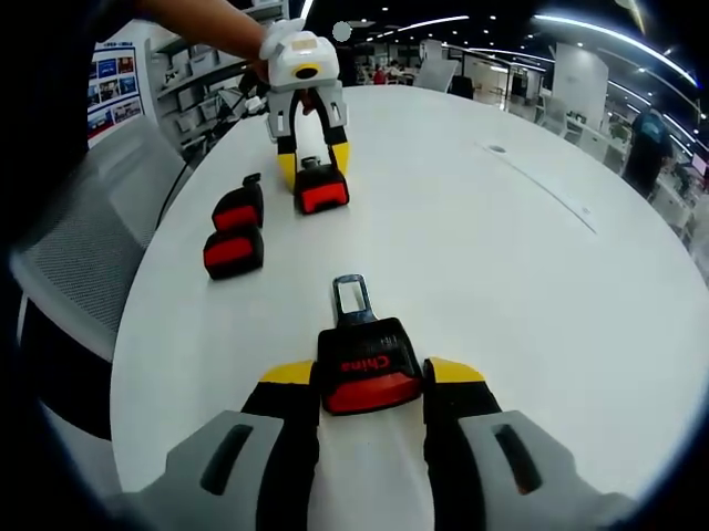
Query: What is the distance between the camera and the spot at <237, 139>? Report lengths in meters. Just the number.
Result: 0.521
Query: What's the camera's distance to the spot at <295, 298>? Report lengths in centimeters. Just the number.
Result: 15.3
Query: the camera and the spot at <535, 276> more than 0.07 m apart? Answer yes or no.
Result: Yes
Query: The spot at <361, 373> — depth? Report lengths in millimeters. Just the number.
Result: 97
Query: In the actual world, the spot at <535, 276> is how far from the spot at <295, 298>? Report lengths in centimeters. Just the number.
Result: 18.5
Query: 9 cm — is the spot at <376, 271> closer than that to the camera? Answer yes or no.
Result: No
